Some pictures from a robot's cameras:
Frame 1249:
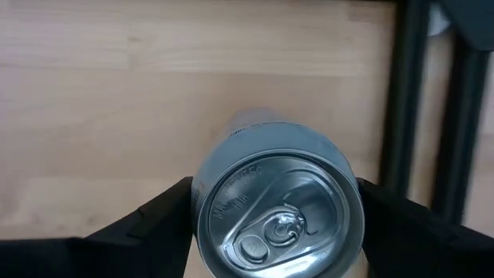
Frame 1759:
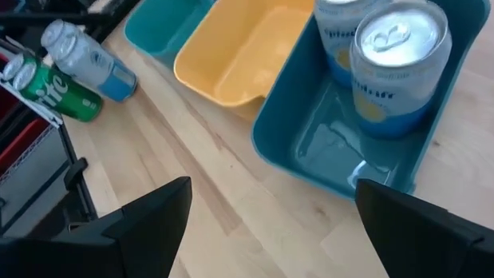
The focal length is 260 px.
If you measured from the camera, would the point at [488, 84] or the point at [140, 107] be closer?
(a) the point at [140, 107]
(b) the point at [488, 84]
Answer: b
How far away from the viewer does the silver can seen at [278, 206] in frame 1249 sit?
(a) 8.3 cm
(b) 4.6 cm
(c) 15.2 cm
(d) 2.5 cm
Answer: a
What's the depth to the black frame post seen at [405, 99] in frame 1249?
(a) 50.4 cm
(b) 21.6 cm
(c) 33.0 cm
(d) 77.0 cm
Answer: b
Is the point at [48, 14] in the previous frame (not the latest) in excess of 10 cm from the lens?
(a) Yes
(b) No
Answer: a
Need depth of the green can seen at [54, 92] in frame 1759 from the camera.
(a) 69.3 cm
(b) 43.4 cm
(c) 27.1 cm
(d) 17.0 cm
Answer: b
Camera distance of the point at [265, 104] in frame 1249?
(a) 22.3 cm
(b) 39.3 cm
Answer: a
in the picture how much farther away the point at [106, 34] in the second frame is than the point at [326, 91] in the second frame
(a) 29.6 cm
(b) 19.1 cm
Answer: a
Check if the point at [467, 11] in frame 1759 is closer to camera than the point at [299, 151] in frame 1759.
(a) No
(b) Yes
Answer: b
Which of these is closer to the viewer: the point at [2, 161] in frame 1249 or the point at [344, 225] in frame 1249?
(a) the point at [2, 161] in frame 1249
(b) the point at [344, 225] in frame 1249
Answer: b
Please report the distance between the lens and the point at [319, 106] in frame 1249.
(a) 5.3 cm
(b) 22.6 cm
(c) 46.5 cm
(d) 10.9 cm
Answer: b
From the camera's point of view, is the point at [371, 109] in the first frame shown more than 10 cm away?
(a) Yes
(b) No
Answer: a
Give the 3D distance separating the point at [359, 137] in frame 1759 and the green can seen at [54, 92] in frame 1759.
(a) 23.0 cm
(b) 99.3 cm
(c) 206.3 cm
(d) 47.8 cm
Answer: d
